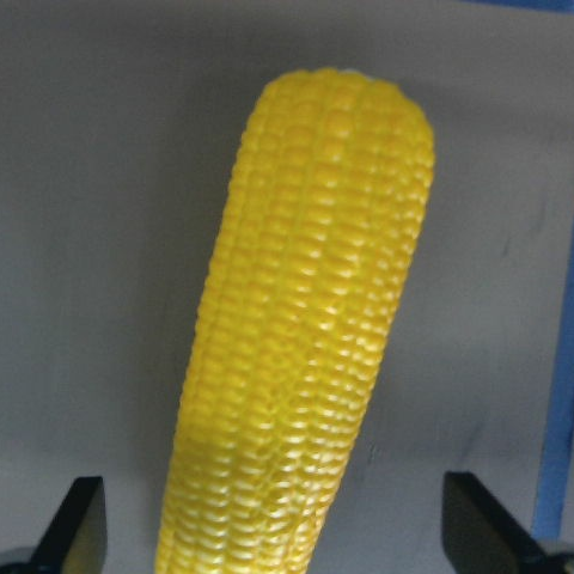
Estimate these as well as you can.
Is the corn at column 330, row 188 positioned less than 50 millimeters from the arm's fingertips? True or false? -> False.
